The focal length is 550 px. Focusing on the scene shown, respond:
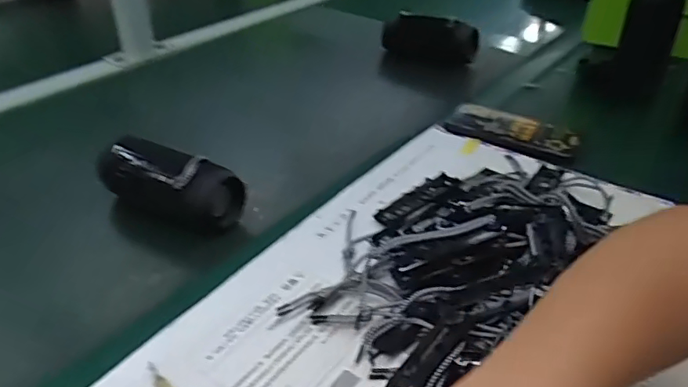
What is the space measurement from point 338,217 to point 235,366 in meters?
0.188

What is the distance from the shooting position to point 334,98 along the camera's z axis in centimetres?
89.0

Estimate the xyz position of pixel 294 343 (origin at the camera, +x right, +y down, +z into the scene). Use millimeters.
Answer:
(-39, 117, 433)

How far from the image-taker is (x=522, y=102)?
839 millimetres

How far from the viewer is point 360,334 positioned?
432 mm

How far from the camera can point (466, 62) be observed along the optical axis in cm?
88.2

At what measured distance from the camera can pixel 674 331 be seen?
299mm

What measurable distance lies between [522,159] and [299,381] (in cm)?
36.9

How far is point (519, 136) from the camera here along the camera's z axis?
26.41 inches

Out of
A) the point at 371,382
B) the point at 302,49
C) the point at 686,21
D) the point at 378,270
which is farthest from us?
the point at 302,49

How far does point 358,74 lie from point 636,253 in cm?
63.4

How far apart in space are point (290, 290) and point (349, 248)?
0.068m

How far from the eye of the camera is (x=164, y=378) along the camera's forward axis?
399 millimetres

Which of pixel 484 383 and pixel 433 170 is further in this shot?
pixel 433 170

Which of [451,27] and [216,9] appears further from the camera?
[216,9]

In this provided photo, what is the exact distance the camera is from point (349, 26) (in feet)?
3.672

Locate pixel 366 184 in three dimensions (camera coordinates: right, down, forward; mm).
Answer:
(24, -10, 597)

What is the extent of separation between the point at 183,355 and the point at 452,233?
240 millimetres

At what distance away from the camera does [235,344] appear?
43.3 cm

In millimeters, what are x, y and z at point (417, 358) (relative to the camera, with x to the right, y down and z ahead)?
(54, 122, 410)

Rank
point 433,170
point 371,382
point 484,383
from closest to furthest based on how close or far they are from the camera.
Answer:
point 484,383
point 371,382
point 433,170

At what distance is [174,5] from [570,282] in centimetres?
147.7

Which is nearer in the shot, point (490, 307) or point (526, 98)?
point (490, 307)
